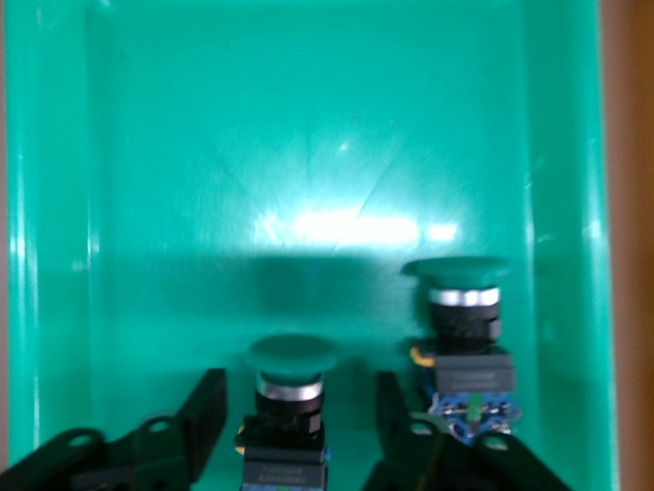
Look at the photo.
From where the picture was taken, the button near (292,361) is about 6.5 inches away.
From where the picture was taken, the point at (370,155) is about 7.5 inches away.
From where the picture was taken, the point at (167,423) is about 4.5 inches away.
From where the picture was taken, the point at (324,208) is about 7.5 inches away.
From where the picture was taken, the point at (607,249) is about 6.5 inches away.
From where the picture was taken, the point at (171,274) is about 7.5 inches away.
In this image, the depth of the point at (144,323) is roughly 7.4 inches.
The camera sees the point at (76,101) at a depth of 7.2 inches.
